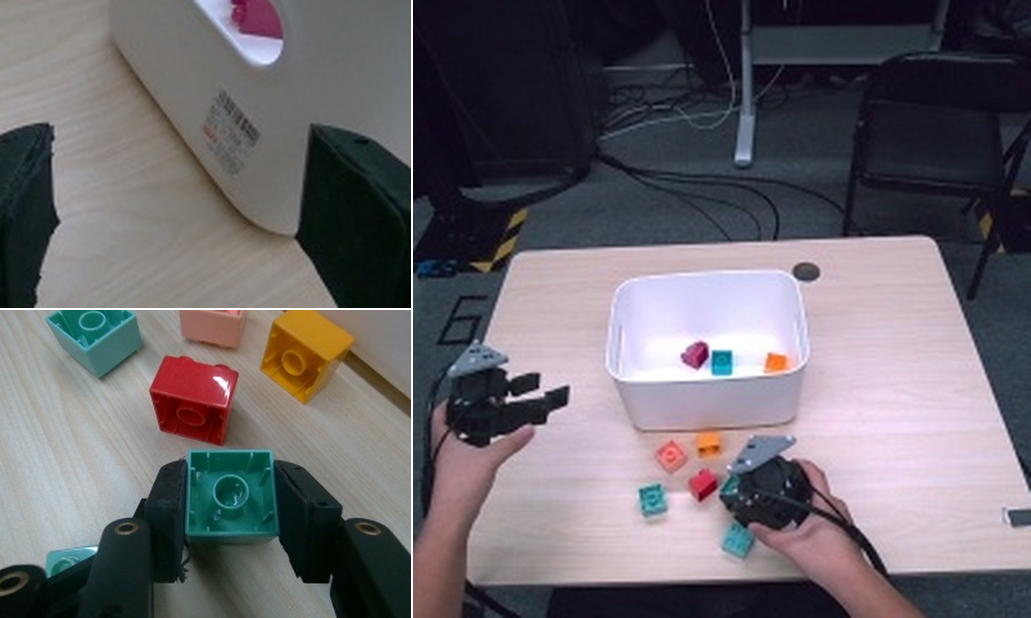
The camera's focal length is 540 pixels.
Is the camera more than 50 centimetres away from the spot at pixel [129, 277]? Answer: no
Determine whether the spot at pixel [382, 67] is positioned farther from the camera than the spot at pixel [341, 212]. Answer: yes
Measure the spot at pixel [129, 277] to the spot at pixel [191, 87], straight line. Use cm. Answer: about 8.5 centimetres
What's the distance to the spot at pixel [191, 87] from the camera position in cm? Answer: about 23.1 centimetres
